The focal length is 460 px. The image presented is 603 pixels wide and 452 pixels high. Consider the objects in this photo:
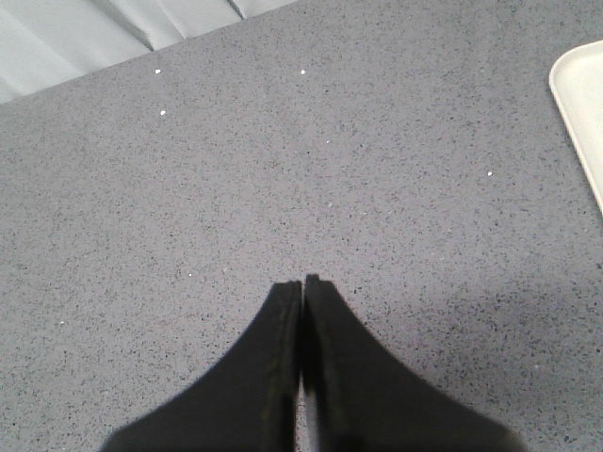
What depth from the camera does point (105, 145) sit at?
595 mm

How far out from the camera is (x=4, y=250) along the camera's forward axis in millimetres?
574

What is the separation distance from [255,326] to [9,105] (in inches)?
30.77

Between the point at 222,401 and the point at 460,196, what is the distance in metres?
0.367

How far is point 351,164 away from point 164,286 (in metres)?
0.224

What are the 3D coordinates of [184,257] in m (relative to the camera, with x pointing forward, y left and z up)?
(0.474, 0.121, -0.054)

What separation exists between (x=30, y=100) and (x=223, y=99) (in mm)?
346

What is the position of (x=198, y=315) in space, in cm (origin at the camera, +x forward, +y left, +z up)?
(43.8, 9.8, -10.5)

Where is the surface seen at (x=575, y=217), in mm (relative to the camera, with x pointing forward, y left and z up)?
(360, -211, -10)

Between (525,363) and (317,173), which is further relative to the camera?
(317,173)

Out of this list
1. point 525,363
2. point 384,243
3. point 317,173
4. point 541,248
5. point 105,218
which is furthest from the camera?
point 105,218

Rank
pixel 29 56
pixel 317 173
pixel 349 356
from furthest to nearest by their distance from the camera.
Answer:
pixel 29 56
pixel 317 173
pixel 349 356

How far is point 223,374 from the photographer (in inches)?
2.95

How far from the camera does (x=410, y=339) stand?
36.3cm

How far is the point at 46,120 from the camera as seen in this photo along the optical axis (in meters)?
0.663

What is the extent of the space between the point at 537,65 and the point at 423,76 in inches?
4.03

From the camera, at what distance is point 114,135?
1.961ft

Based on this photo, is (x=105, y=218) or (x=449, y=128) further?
(x=105, y=218)

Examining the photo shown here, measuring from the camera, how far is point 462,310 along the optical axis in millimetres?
359

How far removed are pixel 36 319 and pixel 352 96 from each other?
1.371ft

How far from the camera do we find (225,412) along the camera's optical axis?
0.064m

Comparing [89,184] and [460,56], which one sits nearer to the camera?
[460,56]

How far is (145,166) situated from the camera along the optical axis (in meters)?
0.553
